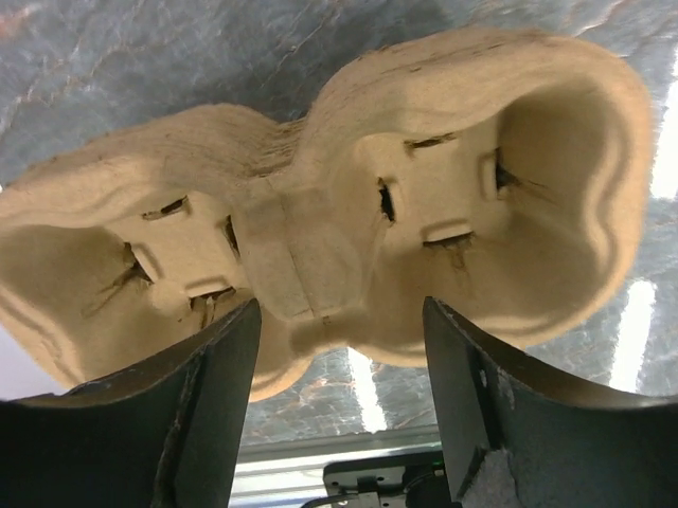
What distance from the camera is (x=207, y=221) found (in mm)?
168

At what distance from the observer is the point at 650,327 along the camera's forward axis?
29.1 cm

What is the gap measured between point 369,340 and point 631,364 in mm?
264

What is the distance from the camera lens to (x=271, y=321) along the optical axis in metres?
0.162

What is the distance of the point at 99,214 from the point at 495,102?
0.380ft

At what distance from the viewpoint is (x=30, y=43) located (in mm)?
200

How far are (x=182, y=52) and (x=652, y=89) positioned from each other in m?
0.239

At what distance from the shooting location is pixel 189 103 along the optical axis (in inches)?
8.43

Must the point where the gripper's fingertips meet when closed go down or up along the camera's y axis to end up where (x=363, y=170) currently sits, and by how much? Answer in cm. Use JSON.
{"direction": "up", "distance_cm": 4.9}

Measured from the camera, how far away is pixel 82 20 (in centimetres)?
19.5

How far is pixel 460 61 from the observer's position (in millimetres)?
104

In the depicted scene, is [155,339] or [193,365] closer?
[193,365]

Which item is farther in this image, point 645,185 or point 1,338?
point 1,338

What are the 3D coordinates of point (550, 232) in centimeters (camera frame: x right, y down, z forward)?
(7.4, -0.8, 14.9)

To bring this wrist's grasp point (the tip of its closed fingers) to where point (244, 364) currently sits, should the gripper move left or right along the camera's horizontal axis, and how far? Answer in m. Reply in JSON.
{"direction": "left", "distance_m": 0.029}

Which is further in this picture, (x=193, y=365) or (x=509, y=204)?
(x=509, y=204)

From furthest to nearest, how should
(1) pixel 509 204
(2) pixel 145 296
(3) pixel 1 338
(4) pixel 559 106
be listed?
(3) pixel 1 338
(2) pixel 145 296
(1) pixel 509 204
(4) pixel 559 106

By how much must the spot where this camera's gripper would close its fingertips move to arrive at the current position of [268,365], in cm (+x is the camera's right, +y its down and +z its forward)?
(-2.8, 2.4, 1.1)

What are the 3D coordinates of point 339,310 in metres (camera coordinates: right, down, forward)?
(-0.002, 0.019, 0.141)

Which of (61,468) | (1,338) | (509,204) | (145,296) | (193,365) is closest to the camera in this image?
(61,468)

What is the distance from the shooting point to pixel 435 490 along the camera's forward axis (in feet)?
1.088

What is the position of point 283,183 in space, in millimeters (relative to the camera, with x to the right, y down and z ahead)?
(-17, -20, 118)

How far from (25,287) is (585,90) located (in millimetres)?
183

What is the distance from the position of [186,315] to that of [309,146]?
115 millimetres

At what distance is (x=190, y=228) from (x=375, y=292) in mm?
80

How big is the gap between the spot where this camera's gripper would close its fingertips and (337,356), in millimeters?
161

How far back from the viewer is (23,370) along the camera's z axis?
32.3 cm
